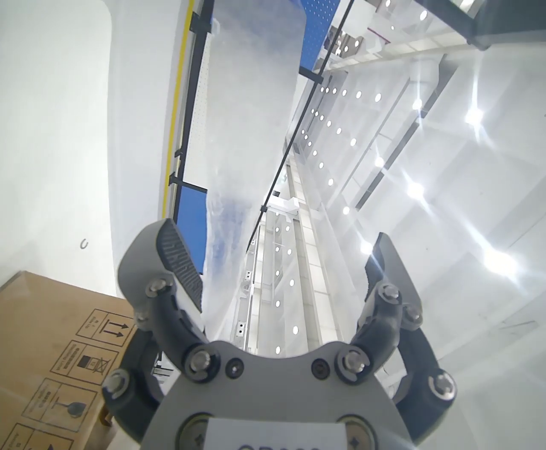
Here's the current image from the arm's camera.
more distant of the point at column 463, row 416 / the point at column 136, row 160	point at column 463, row 416
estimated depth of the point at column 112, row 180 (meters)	1.36
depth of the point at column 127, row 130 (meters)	1.33
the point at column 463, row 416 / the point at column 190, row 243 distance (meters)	5.05
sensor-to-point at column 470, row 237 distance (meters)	3.24
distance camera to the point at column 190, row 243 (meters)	3.01
